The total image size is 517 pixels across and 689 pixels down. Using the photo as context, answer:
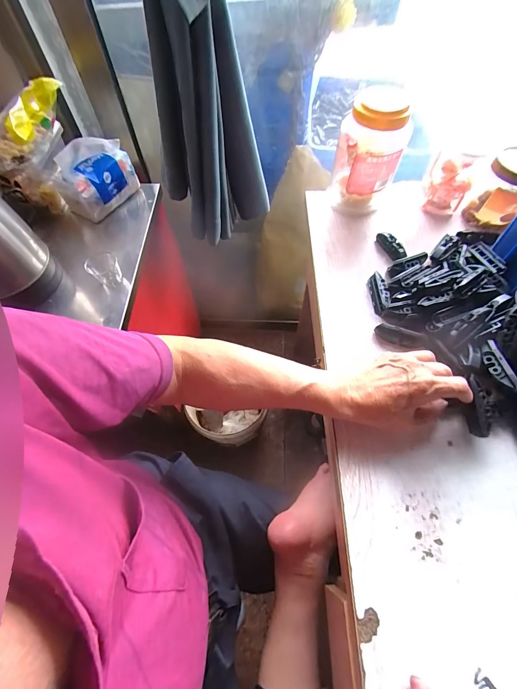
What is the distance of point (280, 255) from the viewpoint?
113.7 centimetres

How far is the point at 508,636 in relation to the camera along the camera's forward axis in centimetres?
28.1

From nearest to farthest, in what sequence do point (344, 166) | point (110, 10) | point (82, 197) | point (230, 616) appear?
point (230, 616) < point (344, 166) < point (82, 197) < point (110, 10)

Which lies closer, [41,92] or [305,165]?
[41,92]

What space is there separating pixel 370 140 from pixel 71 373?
0.541 m

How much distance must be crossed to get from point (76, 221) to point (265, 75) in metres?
0.509

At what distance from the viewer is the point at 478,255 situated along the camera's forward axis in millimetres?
493

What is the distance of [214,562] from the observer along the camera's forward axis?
41.0 cm

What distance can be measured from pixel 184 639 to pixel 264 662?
22.5 centimetres

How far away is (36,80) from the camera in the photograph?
57.0cm

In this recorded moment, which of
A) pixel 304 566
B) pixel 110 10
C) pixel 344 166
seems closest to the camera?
pixel 304 566

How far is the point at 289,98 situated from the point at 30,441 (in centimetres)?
85.5

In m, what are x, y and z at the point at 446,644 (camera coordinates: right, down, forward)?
(0.170, 0.272, 0.276)

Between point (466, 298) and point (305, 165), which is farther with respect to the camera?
point (305, 165)

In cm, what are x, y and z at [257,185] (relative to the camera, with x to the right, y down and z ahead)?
(-0.1, -36.3, 69.9)

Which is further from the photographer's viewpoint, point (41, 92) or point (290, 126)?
point (290, 126)

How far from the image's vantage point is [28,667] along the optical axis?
0.165 meters

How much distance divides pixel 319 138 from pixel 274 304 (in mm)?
607

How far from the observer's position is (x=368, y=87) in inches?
45.35

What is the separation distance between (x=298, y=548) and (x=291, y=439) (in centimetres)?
66.8

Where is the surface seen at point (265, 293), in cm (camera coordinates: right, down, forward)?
(2.6, -20.6, 123.9)

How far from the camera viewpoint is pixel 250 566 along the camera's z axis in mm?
515

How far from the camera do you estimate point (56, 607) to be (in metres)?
0.175
